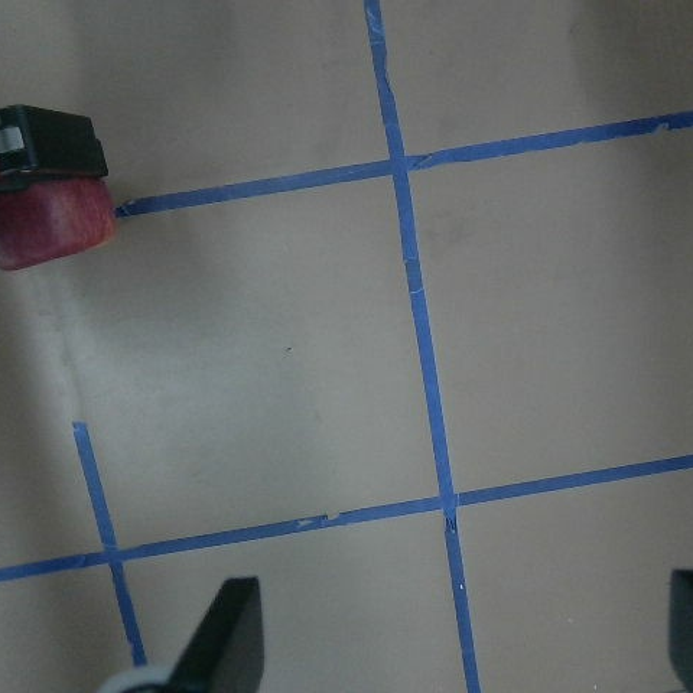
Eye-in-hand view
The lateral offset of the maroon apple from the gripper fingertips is 20.6 centimetres to the left.
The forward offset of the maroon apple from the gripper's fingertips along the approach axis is 20.7 centimetres.
